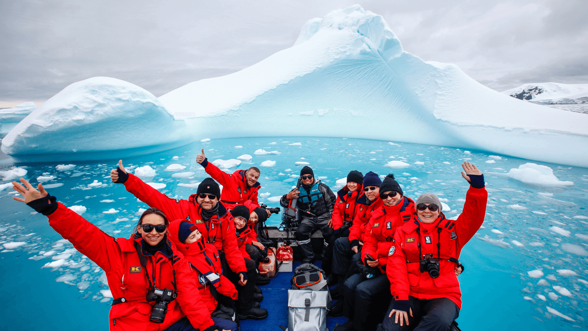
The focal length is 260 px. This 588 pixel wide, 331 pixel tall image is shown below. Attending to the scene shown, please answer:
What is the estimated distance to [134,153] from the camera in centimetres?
899

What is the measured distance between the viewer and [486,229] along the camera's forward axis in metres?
3.65

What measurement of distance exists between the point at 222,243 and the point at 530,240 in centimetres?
383

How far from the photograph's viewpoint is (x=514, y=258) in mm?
2926

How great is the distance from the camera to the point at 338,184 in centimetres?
533

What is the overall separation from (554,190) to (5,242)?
935 cm

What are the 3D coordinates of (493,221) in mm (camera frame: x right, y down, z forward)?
(3015, 841, 3881)

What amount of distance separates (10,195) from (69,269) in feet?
13.2

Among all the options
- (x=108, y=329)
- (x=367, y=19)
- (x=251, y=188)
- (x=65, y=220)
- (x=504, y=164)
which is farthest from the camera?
(x=367, y=19)

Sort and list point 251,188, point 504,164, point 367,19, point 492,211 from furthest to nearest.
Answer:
point 367,19 > point 504,164 > point 492,211 > point 251,188

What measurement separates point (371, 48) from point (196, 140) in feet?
28.1

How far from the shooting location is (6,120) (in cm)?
1446

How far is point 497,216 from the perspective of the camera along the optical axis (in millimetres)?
4047

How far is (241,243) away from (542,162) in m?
10.3

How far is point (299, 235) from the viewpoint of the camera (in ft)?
8.50

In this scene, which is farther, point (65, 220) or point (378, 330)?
point (378, 330)

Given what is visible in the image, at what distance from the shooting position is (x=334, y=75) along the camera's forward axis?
10891 millimetres

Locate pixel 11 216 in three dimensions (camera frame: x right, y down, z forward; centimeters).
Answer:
(-445, 81, 404)

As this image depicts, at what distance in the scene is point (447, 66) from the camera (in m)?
9.47

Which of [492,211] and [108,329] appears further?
[492,211]

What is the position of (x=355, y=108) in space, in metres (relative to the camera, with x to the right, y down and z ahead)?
(2.77, -2.53, 11.50)

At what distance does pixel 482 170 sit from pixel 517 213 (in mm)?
3292
